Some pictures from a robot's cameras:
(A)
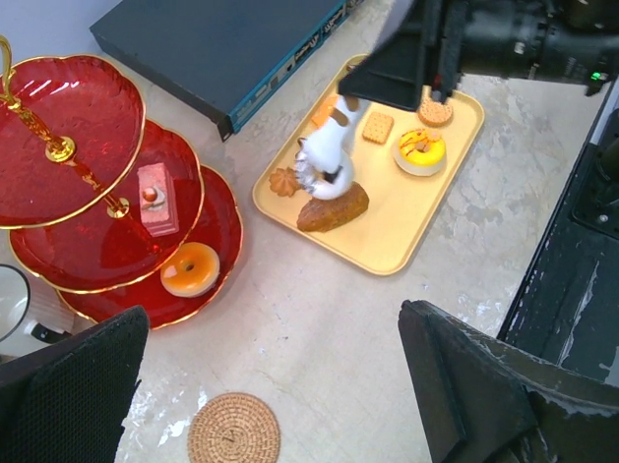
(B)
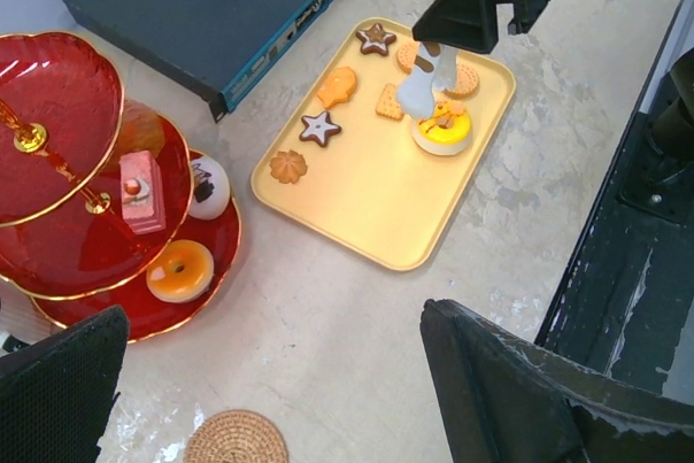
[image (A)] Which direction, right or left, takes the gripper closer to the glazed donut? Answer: Left.
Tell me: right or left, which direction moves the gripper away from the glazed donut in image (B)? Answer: Right.
